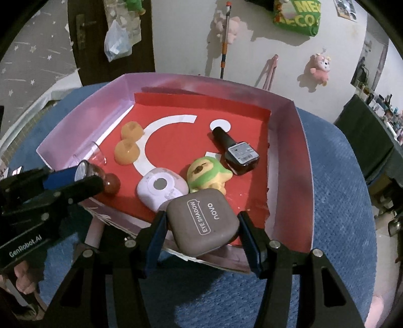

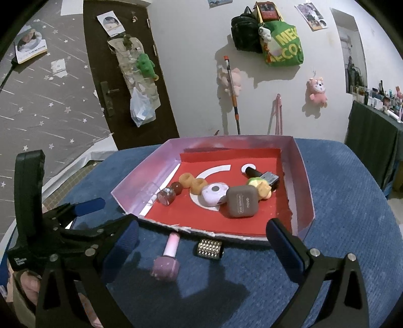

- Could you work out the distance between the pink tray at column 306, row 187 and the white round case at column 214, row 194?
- About 14.9 cm
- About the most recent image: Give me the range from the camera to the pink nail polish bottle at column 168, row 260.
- About 18.1 cm
